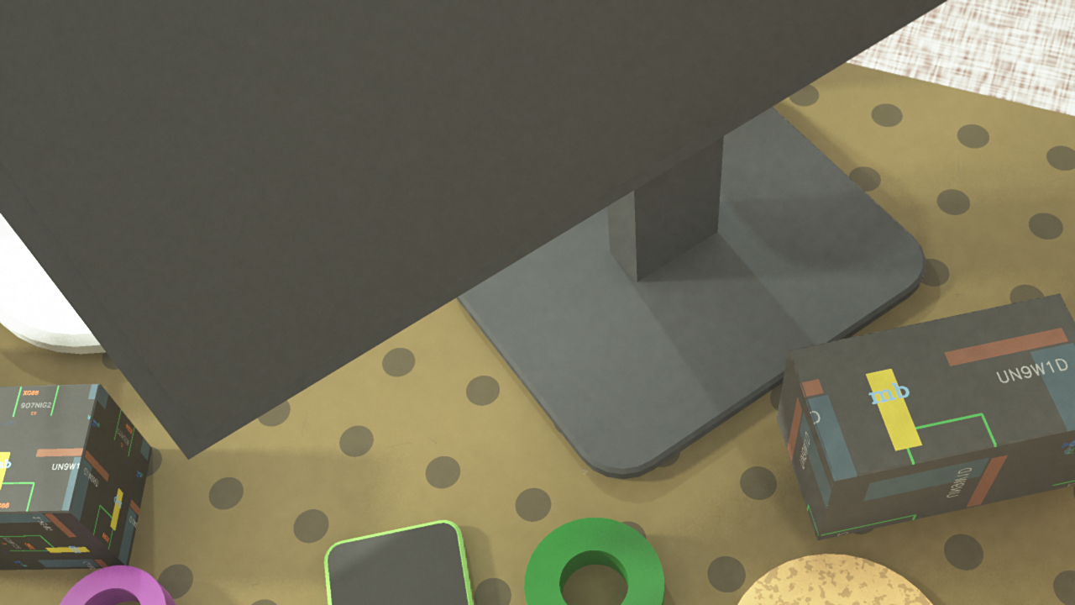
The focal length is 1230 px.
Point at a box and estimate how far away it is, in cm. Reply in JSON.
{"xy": [932, 416], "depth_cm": 54.2}
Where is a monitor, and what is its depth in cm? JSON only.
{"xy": [434, 174], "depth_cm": 48.2}
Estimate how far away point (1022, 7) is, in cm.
158.1
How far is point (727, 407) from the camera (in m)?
0.620
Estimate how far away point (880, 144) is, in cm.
71.3
